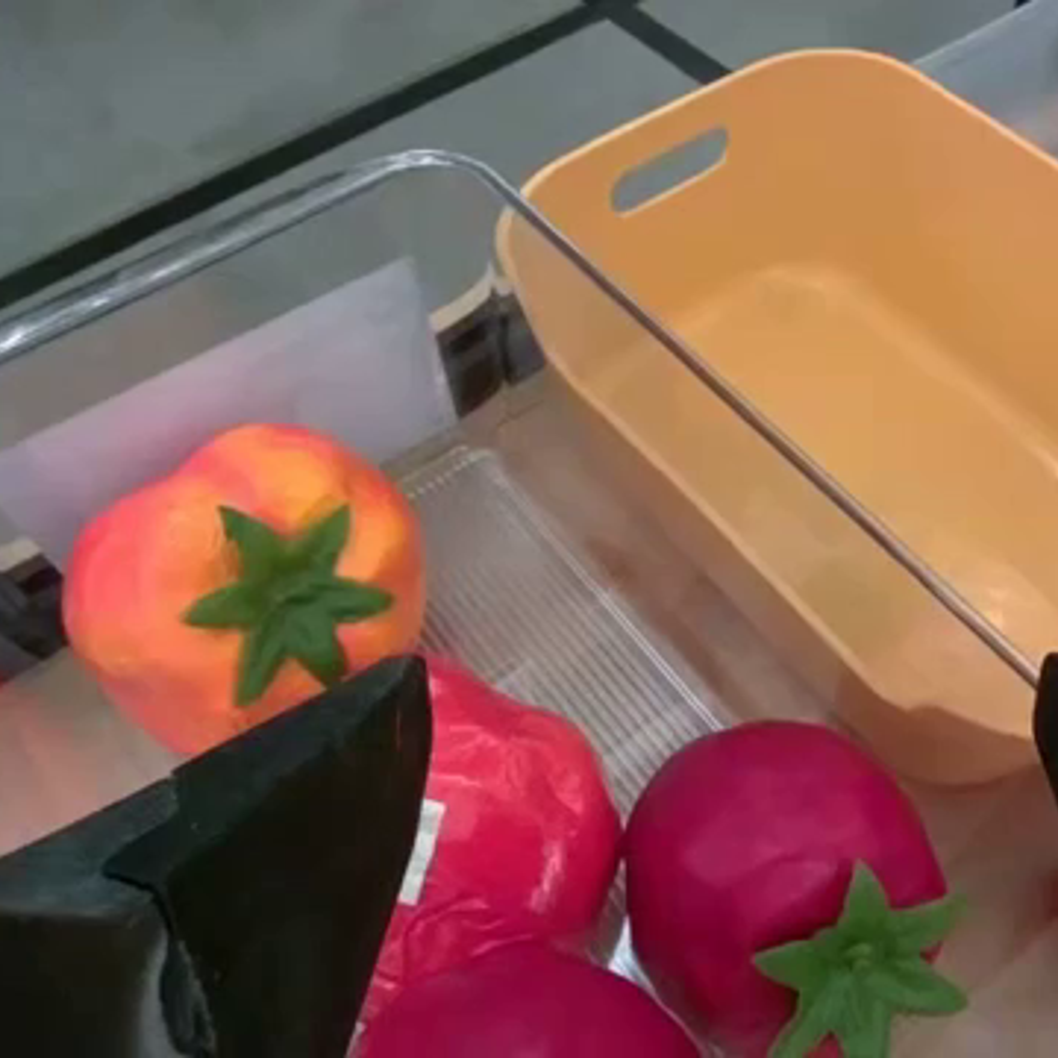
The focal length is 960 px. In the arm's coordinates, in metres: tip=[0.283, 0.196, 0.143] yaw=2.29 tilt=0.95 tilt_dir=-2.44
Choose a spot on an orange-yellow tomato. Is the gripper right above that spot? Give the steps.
Orange-yellow tomato: pixel (163, 556)
Going straight down, the gripper lands at: (690, 893)
Offset right in the picture ≈ -0.112 m
Offset up in the picture ≈ 0.065 m
Picture right, in the arm's axes = (cos(yaw), sin(yaw)) = (cos(2.29), sin(2.29)) = (-0.659, 0.752)
Picture up, in the arm's axes = (-sin(yaw), cos(yaw)) = (-0.752, -0.659)
Move = offset right × picture right + offset up × picture up = -0.112 × (-0.659, 0.752) + 0.065 × (-0.752, -0.659) = (0.025, -0.127) m
New position = tip + move = (0.283, 0.196) + (0.025, -0.127) = (0.308, 0.069) m
Length of the move = √(0.025² + (-0.127)²) = 0.129 m
Lined up (within 0.02 m)? 0.129 ≥ 0.02, so no
